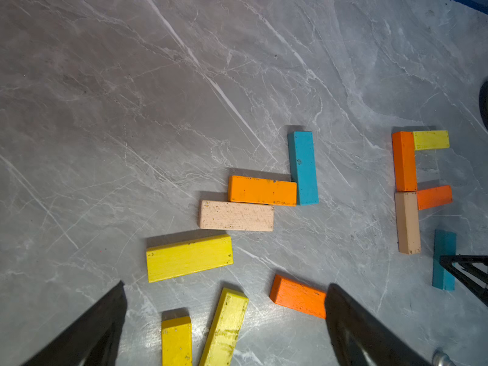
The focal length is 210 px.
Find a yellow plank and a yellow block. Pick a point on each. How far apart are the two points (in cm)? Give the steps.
Yellow plank: at (176, 328), depth ≈ 20.3 cm
Yellow block: at (228, 318), depth ≈ 22.0 cm
Difference across the image ≈ 5.2 cm
Depth difference = 22.0 − 20.3 = 1.7 cm
Total distance = √(difference across the image² + depth difference²) = √(5.2² + 1.7²) = 5.5 cm
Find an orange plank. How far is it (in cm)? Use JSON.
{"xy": [292, 295], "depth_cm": 24.5}
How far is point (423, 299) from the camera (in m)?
0.332
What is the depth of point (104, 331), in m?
0.075
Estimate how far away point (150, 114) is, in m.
0.224
